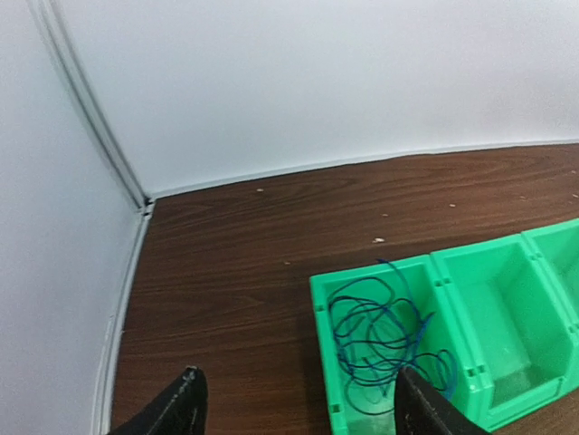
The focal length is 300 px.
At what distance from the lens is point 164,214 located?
19.62 inches

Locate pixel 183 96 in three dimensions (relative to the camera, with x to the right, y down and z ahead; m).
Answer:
(-0.181, -0.206, 0.431)

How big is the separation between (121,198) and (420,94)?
1.865ft

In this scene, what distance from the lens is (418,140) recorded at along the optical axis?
53.3cm

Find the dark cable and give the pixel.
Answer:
[375, 341]

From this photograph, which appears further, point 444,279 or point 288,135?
point 288,135

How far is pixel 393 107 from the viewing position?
47.9 centimetres

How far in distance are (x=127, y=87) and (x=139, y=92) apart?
0.078 ft

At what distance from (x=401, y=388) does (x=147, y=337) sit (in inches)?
13.91

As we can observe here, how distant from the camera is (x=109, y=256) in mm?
436

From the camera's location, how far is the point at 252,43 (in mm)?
384

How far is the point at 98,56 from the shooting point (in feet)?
1.154

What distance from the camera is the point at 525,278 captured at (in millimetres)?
264

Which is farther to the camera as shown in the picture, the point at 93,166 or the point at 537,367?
the point at 93,166

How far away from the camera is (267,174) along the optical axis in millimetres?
533

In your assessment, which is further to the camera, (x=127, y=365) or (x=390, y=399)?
(x=127, y=365)

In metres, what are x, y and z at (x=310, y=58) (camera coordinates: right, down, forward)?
(0.020, -0.252, 0.410)

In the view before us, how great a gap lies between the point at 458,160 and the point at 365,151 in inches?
6.87
